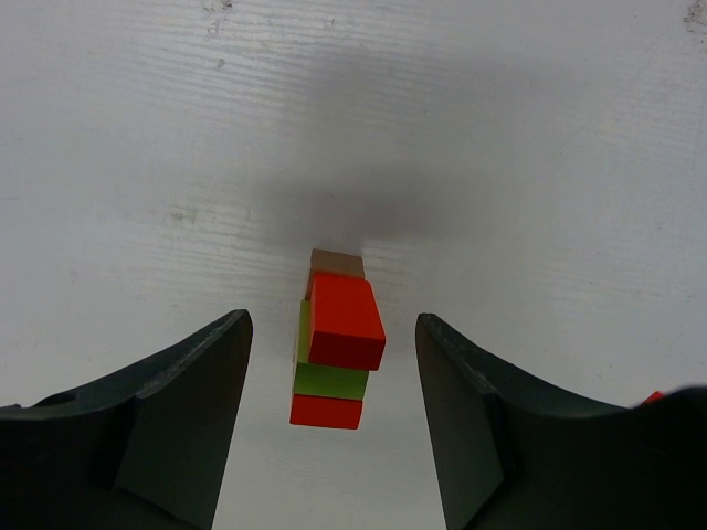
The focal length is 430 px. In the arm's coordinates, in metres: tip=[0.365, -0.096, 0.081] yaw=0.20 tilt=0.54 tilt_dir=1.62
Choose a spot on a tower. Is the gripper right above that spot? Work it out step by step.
Tower: pixel (337, 349)
Going straight down, the gripper lands at: (333, 320)
Gap right in the picture ~ 0.002 m
Gap up in the picture ~ -0.006 m
Picture right, in the arm's axes = (cos(yaw), sin(yaw)) = (cos(0.20), sin(0.20)) = (0.980, 0.199)
Picture up, in the arm's axes = (-sin(yaw), cos(yaw)) = (-0.199, 0.980)
Move = gap right * picture right + gap up * picture up = 0.002 * (0.980, 0.199) + (-0.006) * (-0.199, 0.980) = (0.003, -0.005) m
New position = tip + move = (0.365, -0.096) + (0.003, -0.005) = (0.368, -0.101) m
Length of the move = sqrt(0.003**2 + (-0.005)**2) = 0.006 m
Lined up (within 0.02 m)? 0.006 < 0.02, so yes
